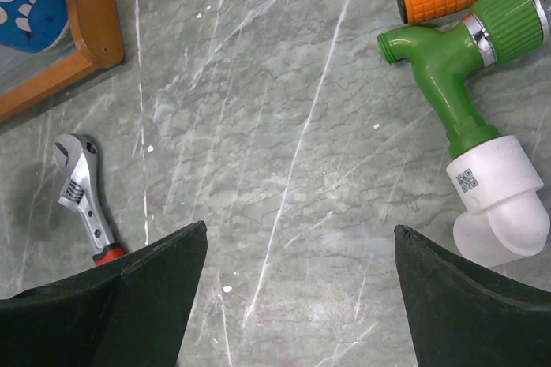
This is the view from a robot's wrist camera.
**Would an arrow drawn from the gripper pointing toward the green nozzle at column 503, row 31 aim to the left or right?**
right

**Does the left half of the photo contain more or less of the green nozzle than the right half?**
less

